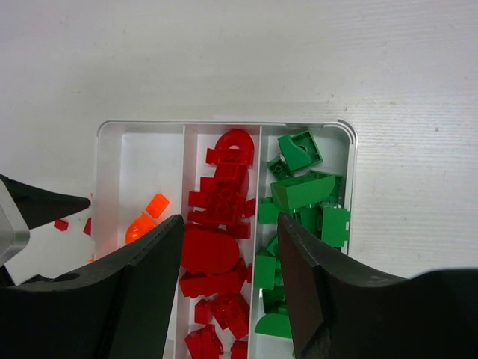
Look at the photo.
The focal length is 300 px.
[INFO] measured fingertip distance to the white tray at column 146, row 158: 22.8 centimeters
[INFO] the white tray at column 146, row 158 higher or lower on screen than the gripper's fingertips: higher
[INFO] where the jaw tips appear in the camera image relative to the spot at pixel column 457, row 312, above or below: above
